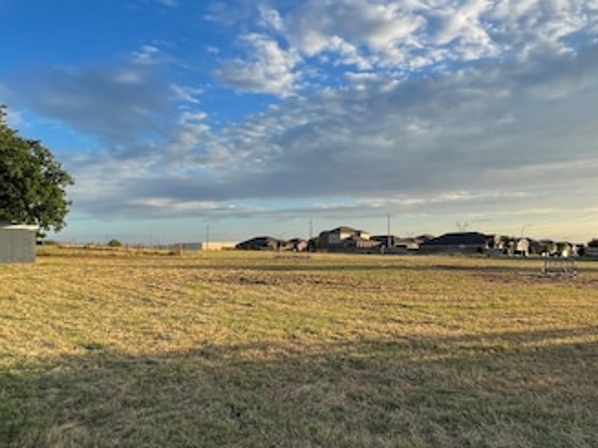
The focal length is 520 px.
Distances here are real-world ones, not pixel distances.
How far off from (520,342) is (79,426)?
8.27 m

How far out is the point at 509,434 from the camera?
5499 millimetres

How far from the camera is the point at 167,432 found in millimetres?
5899

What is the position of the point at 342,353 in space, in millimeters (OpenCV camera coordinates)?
(877, 2450, 9704)

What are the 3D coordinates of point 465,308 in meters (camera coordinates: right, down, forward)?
(5.41, 2.74, 16.12)

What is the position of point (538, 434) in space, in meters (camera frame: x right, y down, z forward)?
(2.70, 2.38, 5.44)

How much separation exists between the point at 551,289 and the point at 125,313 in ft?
59.0

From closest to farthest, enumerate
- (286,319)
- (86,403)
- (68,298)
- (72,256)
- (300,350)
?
(86,403) < (300,350) < (286,319) < (68,298) < (72,256)

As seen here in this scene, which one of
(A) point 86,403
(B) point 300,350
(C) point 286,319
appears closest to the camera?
(A) point 86,403

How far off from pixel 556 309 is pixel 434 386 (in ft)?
33.1

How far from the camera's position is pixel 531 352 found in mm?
9556

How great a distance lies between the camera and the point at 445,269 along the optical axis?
127 feet

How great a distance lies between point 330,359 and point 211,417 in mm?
3344

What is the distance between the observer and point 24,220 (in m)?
41.1

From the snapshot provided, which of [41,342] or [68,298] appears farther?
[68,298]

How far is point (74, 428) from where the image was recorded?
19.7 feet

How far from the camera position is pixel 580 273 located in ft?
114

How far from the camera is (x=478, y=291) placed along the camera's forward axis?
2170 cm

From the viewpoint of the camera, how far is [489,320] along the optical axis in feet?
44.0

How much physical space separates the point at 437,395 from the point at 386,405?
83cm

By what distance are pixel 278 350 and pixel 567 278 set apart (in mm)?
25753

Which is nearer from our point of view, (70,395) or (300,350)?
(70,395)
